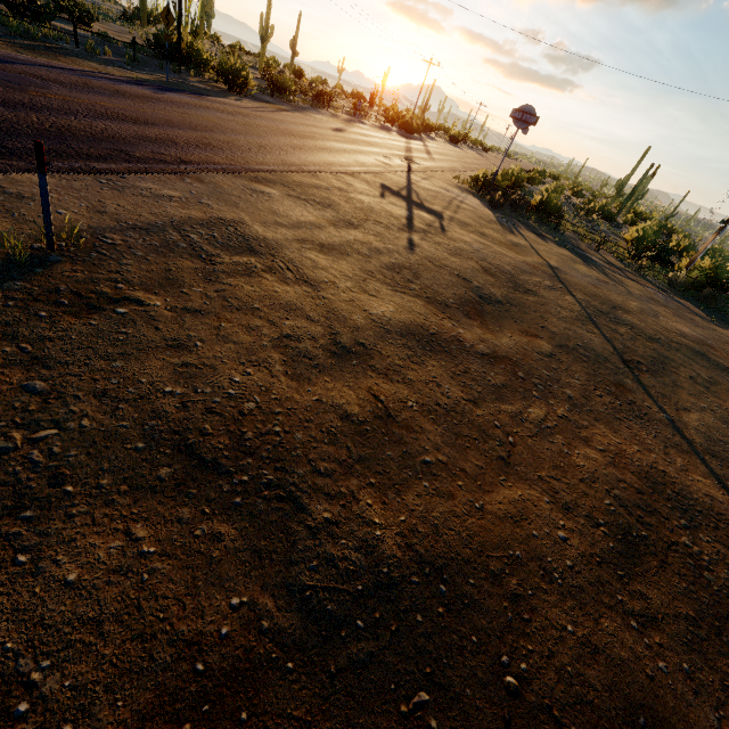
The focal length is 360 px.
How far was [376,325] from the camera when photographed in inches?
213

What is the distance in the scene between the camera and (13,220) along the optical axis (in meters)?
4.32

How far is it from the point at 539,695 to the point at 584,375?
582 cm

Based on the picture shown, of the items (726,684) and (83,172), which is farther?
(83,172)

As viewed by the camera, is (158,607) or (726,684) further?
(726,684)

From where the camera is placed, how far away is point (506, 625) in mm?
2820

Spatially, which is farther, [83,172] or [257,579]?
[83,172]

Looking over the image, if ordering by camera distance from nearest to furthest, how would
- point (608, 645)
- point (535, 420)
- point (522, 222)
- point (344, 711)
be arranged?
point (344, 711) < point (608, 645) < point (535, 420) < point (522, 222)

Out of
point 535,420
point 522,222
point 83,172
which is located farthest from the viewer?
point 522,222

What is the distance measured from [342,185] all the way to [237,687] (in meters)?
12.1

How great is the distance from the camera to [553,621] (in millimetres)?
2980

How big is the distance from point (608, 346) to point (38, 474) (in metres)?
10.1

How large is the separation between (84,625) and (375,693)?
1689mm

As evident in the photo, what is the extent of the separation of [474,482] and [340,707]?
2.29 metres

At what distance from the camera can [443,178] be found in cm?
2208

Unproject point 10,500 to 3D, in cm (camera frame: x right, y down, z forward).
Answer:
(-216, 83, 223)

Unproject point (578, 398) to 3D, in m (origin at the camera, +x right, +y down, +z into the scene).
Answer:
(3.64, 0.57, 6.21)

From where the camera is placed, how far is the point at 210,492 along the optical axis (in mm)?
2723

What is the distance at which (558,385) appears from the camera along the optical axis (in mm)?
6355

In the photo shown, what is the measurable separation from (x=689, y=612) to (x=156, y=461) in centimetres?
513

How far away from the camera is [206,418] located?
10.3 ft

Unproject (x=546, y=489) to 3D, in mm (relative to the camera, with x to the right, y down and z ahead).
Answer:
(2079, 1428, 4172)

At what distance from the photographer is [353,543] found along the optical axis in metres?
2.79
